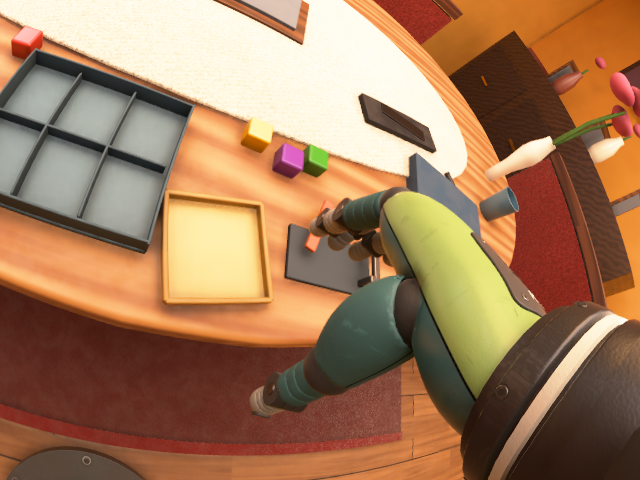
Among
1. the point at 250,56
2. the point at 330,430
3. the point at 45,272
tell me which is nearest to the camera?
the point at 45,272

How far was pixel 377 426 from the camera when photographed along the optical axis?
4.053 feet

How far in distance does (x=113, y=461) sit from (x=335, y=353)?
97.1 cm

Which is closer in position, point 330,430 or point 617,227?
point 330,430

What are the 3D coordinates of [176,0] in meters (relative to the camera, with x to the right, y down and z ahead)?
(-0.236, -0.395, 0.410)

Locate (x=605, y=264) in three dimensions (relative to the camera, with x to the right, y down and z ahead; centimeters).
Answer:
(142.1, 12.2, 121.6)

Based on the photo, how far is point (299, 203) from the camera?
0.430 m

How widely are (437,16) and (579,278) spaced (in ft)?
4.152

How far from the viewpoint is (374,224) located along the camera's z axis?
156 millimetres

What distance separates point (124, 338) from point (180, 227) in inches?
28.60

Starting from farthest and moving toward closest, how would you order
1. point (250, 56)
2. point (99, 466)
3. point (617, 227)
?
point (617, 227) > point (99, 466) > point (250, 56)

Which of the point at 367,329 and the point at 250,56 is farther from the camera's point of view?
the point at 250,56

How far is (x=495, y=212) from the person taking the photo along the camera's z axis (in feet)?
2.509

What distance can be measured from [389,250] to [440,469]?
1857 millimetres

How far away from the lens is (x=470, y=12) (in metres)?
2.434

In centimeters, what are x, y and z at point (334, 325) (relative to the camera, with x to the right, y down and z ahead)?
(0.5, 2.9, 10.8)

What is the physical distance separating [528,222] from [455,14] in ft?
3.314

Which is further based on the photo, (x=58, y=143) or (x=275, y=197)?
(x=275, y=197)

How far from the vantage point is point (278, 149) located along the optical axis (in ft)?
1.385

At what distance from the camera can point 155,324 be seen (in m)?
0.275

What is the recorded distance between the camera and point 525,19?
234.8 centimetres

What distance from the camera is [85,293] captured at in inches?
9.52

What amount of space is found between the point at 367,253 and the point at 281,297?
0.560ft
